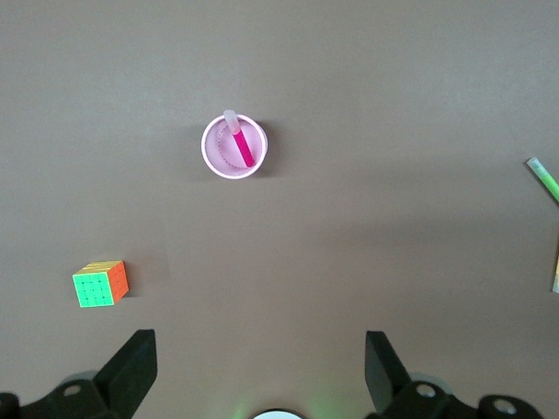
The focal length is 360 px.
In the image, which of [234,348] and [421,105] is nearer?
[421,105]

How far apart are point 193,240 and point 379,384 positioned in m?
0.534

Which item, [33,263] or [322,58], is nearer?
[322,58]

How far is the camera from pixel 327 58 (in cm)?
56.1

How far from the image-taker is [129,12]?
558 mm

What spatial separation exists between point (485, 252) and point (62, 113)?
757mm

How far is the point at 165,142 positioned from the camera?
23.45 inches

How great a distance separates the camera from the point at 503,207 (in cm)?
59.8

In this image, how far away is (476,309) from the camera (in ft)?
2.088

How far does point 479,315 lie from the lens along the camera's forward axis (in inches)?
25.14

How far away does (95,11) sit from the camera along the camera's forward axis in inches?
22.02

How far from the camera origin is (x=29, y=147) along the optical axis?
604 millimetres

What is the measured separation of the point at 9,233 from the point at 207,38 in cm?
49.0

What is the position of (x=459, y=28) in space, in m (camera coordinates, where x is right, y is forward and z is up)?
(0.275, 0.545, 0.277)

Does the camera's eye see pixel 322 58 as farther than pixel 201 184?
No

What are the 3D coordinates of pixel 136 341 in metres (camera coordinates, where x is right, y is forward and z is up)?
(-0.055, 0.136, -0.051)

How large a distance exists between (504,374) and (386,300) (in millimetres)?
278

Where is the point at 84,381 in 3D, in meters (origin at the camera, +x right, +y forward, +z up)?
(-0.061, 0.110, -0.054)

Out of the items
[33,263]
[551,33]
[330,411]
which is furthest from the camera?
[330,411]

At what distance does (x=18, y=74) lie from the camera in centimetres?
58.1

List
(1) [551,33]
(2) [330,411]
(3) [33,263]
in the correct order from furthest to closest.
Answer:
1. (2) [330,411]
2. (3) [33,263]
3. (1) [551,33]

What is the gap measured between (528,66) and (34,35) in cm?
77.6

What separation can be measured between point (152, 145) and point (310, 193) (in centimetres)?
27.6
